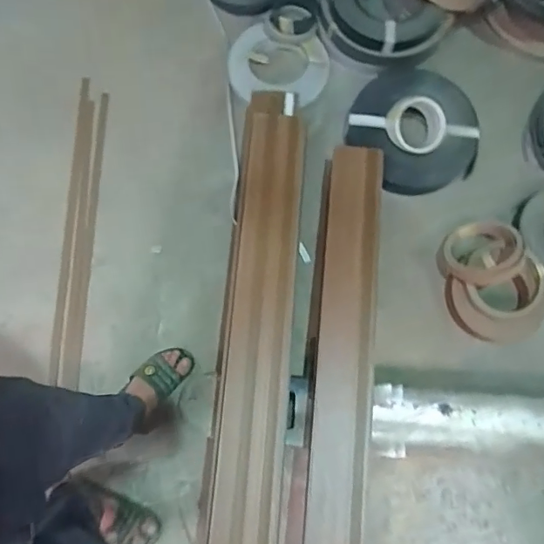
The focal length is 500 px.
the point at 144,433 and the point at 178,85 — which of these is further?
the point at 178,85

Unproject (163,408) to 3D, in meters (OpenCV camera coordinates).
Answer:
(-0.271, 0.340, 1.249)

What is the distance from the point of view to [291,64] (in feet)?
4.721

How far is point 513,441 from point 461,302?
34.6 centimetres

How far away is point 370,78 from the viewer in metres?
1.400

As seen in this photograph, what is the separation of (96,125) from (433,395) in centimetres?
115.7

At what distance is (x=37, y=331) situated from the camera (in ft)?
4.453

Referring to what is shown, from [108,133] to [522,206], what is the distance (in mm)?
1199

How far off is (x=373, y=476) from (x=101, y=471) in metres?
0.660

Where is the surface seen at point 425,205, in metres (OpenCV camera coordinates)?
(0.415, -0.181, 1.359)

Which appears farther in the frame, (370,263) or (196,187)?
(196,187)

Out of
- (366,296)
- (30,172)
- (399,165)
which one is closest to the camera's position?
(366,296)

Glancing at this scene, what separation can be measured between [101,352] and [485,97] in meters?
1.300

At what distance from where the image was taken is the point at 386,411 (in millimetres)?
1164

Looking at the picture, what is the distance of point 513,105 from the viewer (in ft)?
4.692

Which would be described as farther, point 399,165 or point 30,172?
point 30,172

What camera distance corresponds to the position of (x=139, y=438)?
1.229 metres

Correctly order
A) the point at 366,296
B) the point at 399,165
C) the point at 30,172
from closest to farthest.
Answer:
the point at 366,296
the point at 399,165
the point at 30,172

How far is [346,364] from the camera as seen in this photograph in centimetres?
117.3

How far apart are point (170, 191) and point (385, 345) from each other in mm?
741

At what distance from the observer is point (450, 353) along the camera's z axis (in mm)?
1277

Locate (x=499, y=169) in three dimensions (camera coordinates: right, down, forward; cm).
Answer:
(63.6, -28.7, 140.3)

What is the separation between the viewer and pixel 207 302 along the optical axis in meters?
1.334
